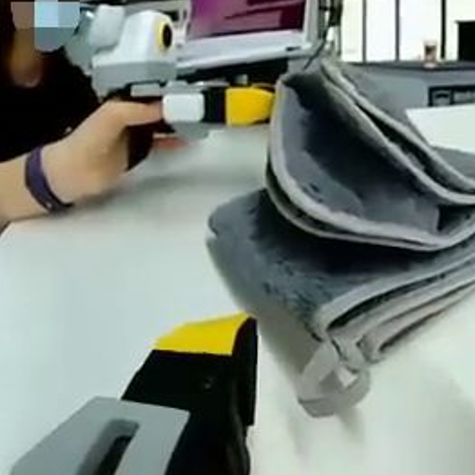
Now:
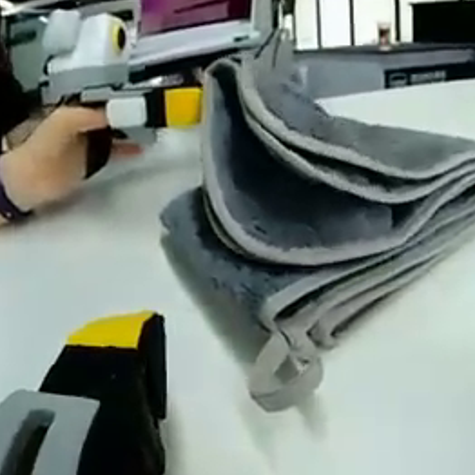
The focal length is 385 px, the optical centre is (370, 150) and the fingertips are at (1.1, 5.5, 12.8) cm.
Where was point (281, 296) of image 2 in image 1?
[335, 304]
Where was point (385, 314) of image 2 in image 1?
[429, 334]
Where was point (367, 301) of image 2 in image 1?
[415, 319]
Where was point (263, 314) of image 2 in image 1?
[316, 322]
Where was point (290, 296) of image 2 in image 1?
[344, 305]
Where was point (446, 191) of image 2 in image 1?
out of view
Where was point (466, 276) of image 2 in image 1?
out of view
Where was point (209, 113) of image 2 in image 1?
[281, 110]
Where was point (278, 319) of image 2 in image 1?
[330, 329]
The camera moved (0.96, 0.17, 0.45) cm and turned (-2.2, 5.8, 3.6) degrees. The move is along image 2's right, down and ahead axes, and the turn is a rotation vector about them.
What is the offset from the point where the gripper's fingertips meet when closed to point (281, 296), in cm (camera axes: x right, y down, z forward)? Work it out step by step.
In image 1: (335, 304)
Lens distortion: too large to triangulate
Depth ~ 14.1 cm
Right of the camera ~ -3.5 cm
Down from the camera ~ 5.7 cm
Offset = (right, down, depth) - fingertips = (-3.5, 5.7, 14.1) - (1.1, 5.5, 12.8) = (-4.6, 0.2, 1.3) cm
Between the fingers? maybe
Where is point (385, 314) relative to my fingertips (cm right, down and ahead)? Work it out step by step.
In image 1: (429, 334)
Lens distortion: too large to triangulate
Depth ~ 17.3 cm
Right of the camera ~ 0.7 cm
Down from the camera ~ 7.9 cm
Offset = (right, down, depth) - fingertips = (0.7, 7.9, 17.3) - (1.1, 5.5, 12.8) = (-0.4, 2.4, 4.5) cm
Between the fingers? no
